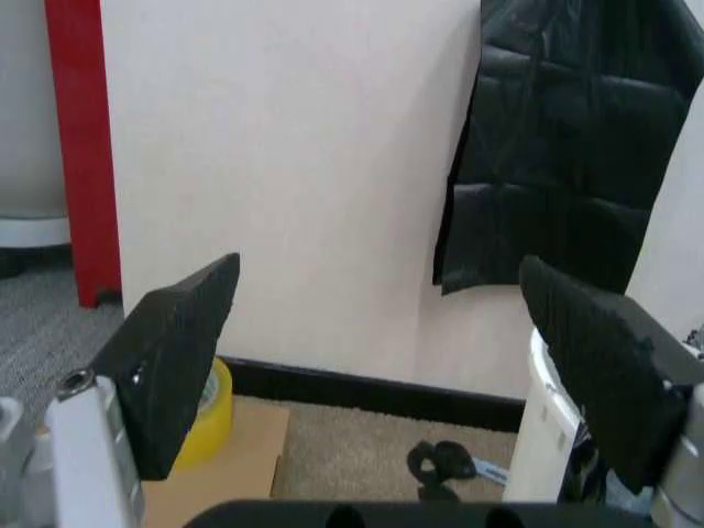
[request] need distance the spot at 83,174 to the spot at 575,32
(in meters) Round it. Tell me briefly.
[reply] Measured point to point, the spot at 83,174 and the spot at 575,32 are 0.82m apart.
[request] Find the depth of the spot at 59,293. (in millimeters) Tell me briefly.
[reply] In camera coordinates, the spot at 59,293 has a depth of 763mm.
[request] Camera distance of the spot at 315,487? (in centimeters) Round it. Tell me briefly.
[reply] The spot at 315,487 is at a depth of 49cm.
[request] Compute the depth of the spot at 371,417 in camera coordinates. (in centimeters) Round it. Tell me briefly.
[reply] The spot at 371,417 lies at roughly 61cm from the camera.
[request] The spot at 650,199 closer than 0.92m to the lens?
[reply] yes
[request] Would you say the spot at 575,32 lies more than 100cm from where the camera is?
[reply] no
